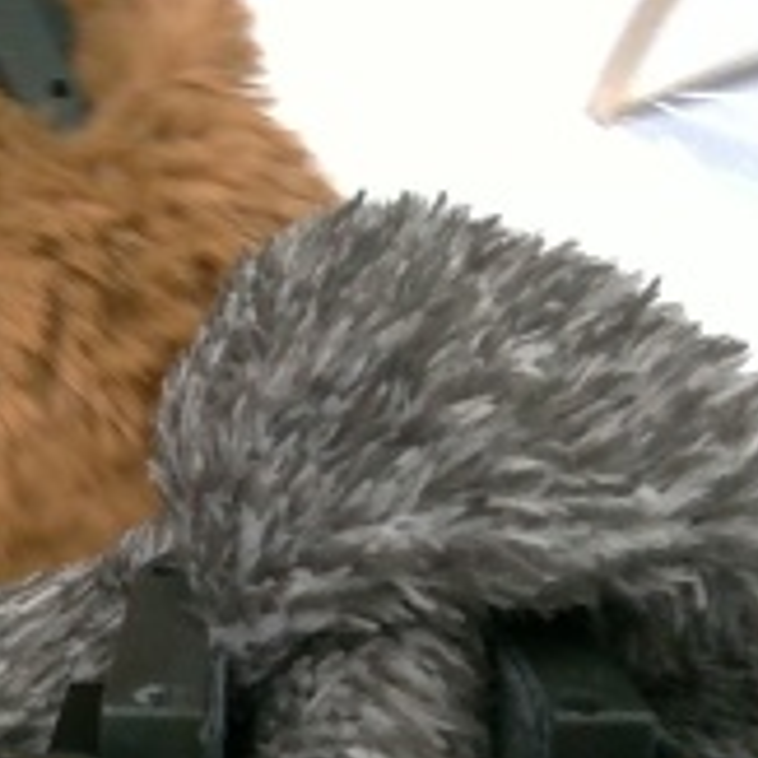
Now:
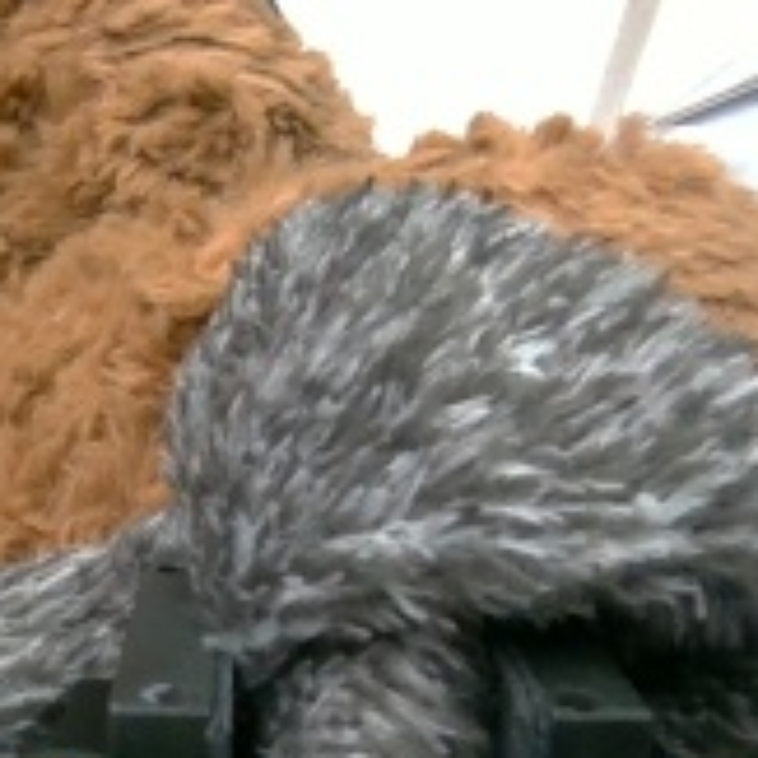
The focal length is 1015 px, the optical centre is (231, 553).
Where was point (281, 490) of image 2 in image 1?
moved
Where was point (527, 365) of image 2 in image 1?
moved
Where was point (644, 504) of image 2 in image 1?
moved
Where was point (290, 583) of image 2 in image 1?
moved
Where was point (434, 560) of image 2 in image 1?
moved
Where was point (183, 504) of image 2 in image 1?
moved
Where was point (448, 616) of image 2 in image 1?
moved
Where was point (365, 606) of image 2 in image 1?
moved
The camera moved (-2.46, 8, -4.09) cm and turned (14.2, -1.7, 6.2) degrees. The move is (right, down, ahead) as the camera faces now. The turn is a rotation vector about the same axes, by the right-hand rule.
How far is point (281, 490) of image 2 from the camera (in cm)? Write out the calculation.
Match in image 1: it moved, so can't triangulate
Estimated depth ≈ 8.5 cm
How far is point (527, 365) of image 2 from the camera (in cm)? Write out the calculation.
Match in image 1: it moved, so can't triangulate
Estimated depth ≈ 8.5 cm
